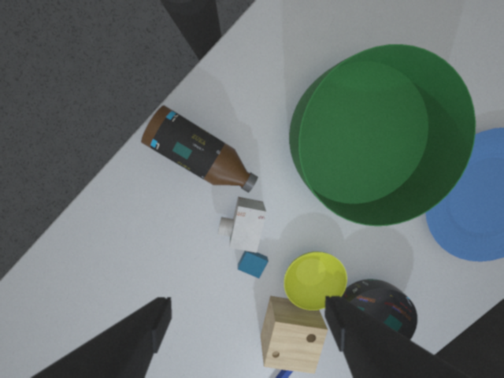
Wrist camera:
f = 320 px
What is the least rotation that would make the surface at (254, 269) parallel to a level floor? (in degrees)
0
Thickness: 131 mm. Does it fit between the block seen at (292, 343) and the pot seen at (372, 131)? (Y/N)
Y
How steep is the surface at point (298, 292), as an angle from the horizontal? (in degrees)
46
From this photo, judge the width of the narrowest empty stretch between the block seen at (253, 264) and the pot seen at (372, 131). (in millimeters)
141
